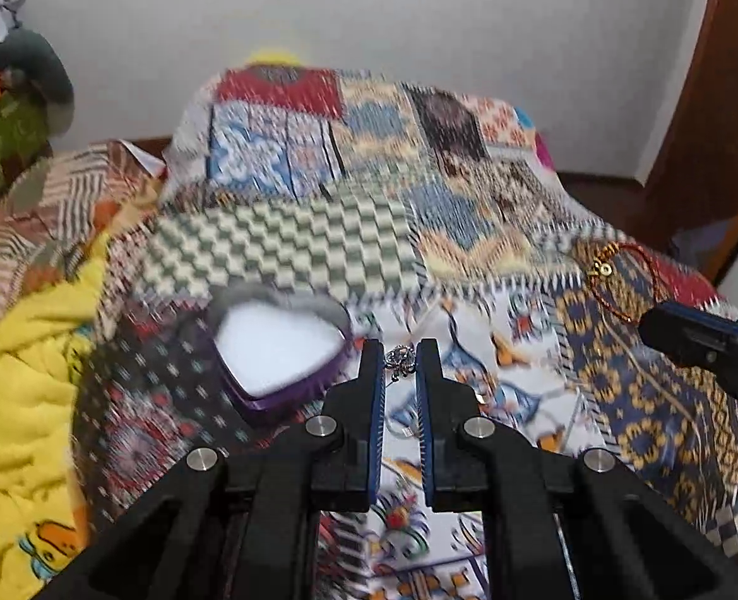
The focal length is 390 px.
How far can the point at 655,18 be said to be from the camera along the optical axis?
114.8cm

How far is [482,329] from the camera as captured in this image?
0.964 feet

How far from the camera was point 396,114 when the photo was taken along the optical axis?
0.672 meters

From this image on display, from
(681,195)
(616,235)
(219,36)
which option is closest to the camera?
(616,235)

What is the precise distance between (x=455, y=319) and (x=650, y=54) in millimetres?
2124

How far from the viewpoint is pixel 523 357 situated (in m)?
0.294

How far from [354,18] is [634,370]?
139.5 cm

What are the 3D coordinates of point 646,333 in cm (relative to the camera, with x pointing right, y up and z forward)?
(11.5, -1.8, 13.3)

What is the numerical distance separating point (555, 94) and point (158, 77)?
1719 mm

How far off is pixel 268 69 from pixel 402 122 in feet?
0.941

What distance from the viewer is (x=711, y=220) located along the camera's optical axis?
52.21 inches

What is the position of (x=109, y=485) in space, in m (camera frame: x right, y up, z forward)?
(-0.177, -0.130, 0.197)

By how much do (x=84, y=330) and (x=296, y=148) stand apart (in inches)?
16.55

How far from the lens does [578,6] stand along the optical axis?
1133 millimetres

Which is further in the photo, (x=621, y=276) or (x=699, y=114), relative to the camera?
(x=699, y=114)

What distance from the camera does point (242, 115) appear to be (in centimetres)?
54.5

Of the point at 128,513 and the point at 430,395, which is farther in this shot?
the point at 430,395

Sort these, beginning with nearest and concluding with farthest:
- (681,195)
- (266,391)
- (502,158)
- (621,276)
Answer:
(266,391), (621,276), (502,158), (681,195)

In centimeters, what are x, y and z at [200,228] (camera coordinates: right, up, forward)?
(-15.3, 6.1, 32.3)

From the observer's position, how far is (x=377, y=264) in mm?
319

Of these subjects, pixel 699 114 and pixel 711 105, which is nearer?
pixel 711 105

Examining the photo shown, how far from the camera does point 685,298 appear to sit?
0.304m

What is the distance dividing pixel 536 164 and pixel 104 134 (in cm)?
157.0
